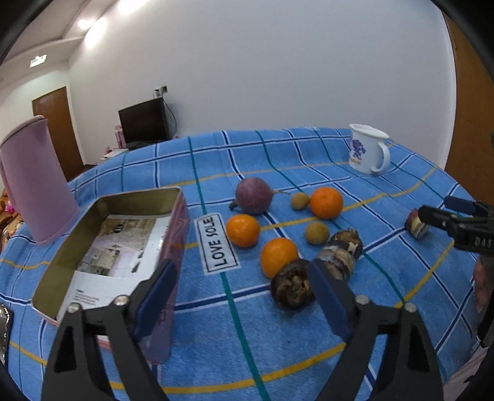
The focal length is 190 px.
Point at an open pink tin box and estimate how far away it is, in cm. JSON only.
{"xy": [123, 247], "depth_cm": 20.9}
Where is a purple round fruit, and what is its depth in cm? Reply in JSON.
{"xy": [254, 196], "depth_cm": 22.7}
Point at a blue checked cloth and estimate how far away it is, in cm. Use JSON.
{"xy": [278, 154], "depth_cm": 39.6}
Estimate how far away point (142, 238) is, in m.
0.223
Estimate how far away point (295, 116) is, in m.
1.187
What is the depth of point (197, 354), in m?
0.113
